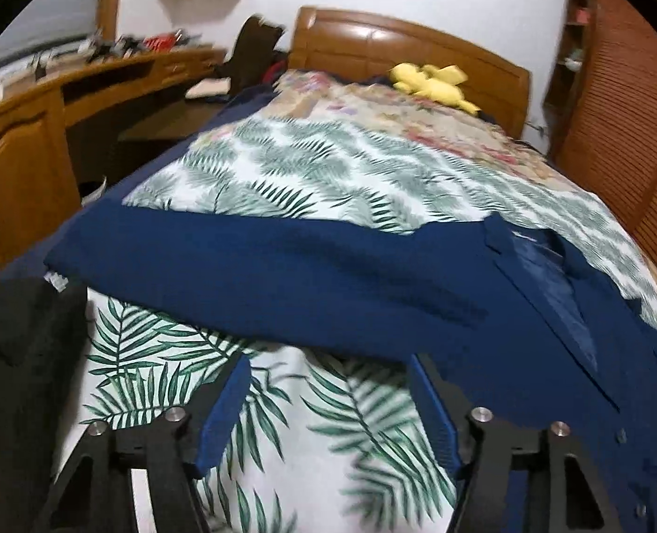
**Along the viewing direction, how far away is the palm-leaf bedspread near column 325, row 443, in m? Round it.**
The palm-leaf bedspread near column 325, row 443 sits about 0.13 m away.

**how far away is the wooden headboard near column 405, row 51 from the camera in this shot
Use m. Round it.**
About 1.18 m from the camera.

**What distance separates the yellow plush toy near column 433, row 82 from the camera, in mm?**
Close to 1135 mm.

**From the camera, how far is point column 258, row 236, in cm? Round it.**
Somewhere near 26 cm.

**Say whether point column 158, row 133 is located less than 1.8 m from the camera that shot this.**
Yes.

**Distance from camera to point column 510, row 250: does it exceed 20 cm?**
Yes.

